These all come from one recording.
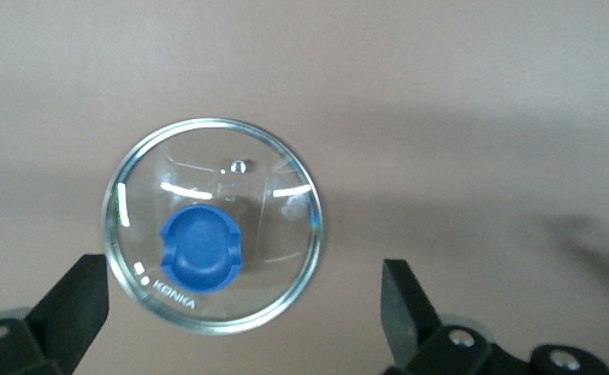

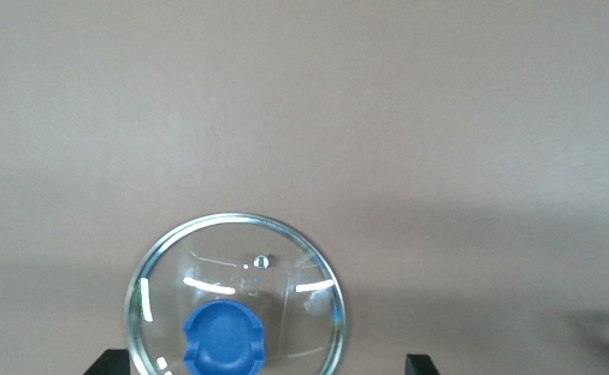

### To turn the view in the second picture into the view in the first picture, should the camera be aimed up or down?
Down

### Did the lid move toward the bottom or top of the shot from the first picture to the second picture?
Bottom

